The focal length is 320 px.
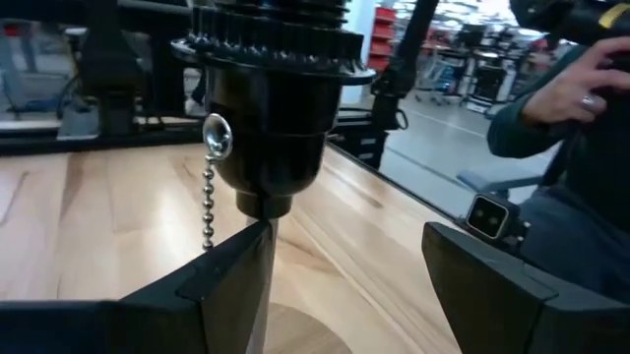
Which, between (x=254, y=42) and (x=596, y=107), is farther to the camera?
(x=596, y=107)

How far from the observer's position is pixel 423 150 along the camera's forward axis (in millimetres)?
3182

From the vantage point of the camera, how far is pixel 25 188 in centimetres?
38.5

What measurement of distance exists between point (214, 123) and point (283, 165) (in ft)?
0.07

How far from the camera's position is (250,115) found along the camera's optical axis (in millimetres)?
85

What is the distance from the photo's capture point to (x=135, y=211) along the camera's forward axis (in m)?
0.37

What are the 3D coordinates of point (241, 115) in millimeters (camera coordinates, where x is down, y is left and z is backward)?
(-17, 20, -85)

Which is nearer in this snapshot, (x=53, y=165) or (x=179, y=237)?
(x=179, y=237)

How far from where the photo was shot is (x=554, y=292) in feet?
0.20

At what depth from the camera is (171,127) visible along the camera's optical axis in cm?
58.2

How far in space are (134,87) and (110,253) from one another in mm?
305

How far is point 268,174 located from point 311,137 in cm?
1.7

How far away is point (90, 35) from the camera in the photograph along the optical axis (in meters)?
0.44

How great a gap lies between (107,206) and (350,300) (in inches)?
11.75

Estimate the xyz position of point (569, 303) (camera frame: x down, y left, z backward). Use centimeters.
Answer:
(2.2, -4.5, -5.6)

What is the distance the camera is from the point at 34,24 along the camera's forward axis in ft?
2.18

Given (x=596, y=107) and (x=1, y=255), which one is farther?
(x=596, y=107)
